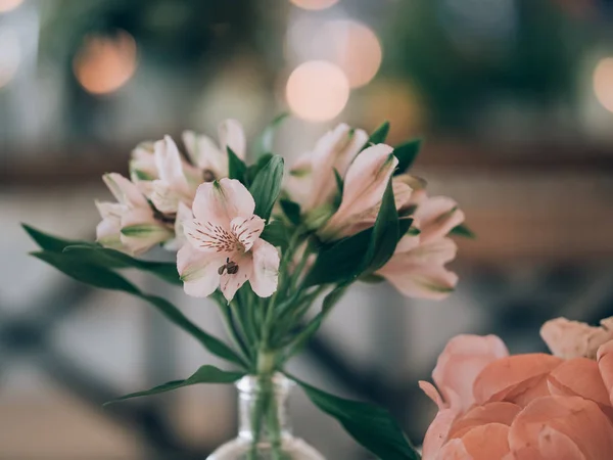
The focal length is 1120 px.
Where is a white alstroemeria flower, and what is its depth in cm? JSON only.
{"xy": [226, 243], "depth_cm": 51.5}
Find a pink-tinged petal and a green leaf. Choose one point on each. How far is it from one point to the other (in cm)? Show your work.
Pink-tinged petal: at (362, 191), depth ≈ 54.4 cm
Green leaf: at (127, 286), depth ≈ 58.9 cm
Offset in the image plane ≈ 13.1 cm
Depth offset = 58.9 - 54.4 = 4.5 cm
Distance = √(offset in the image plane² + depth offset²) = √(13.1² + 4.5²) = 13.9 cm
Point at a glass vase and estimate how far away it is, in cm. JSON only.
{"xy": [265, 423], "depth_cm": 58.1}
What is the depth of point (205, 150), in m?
0.593
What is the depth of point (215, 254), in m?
0.515
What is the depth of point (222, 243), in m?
0.515
